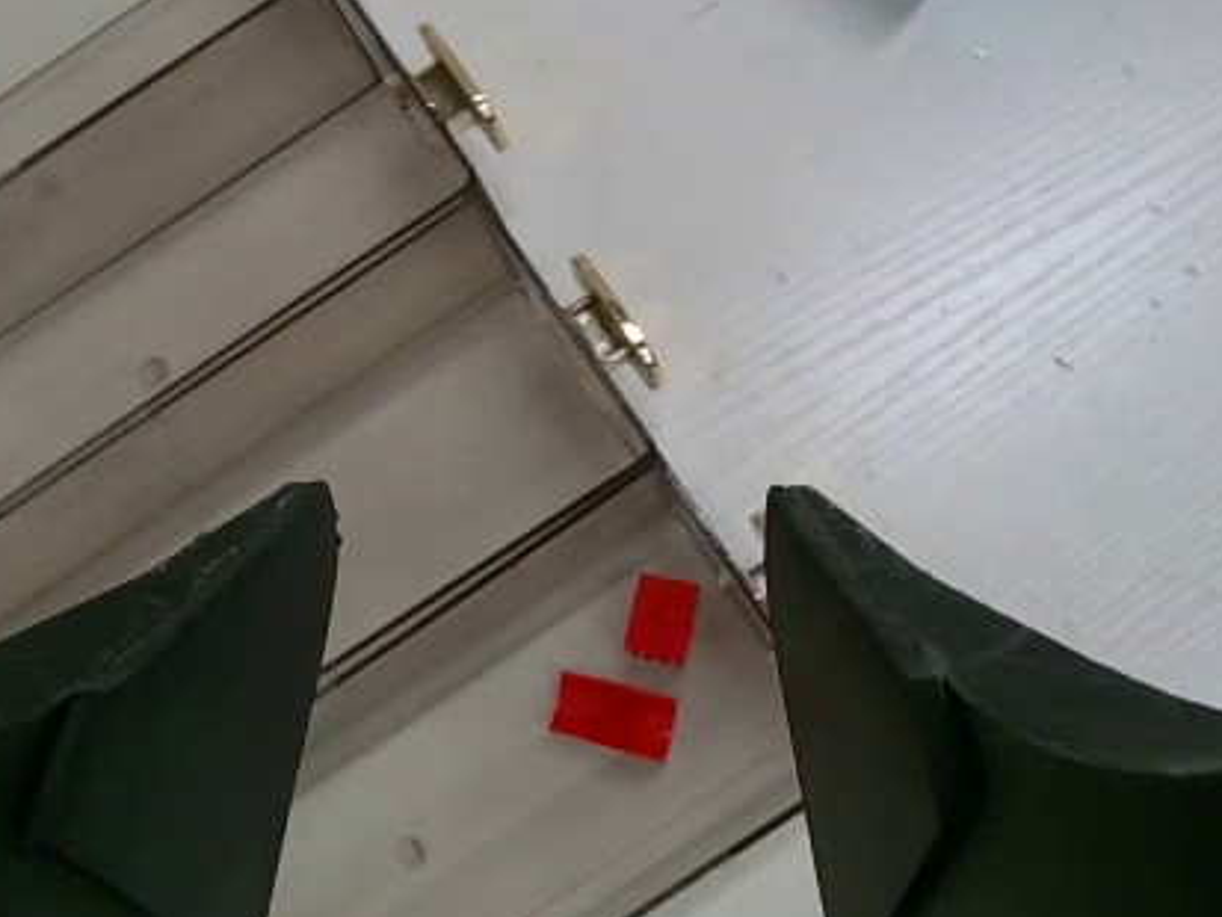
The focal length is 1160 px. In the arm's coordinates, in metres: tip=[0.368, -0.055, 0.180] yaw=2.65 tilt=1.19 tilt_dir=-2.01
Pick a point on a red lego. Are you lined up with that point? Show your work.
Red lego: at (625, 720)
Spot straight below the gripper: (656, 620)
Offset right in the picture: about -0.010 m
Offset up in the picture: about -0.024 m
Picture right, in the arm's axes = (cos(yaw), sin(yaw)) = (cos(2.65), sin(2.65)) = (-0.882, 0.472)
Picture up, in the arm's axes = (-sin(yaw), cos(yaw)) = (-0.472, -0.882)
Move = offset right * picture right + offset up * picture up = -0.010 * (-0.882, 0.472) + (-0.024) * (-0.472, -0.882) = (0.020, 0.016) m
Goal = tip + move = (0.368, -0.055) + (0.020, 0.016) = (0.388, -0.039) m
Length of the move = sqrt(0.020^2 + 0.016^2) = 0.026 m
Lined up (within 0.02 m)? 0.026 >= 0.02, so no
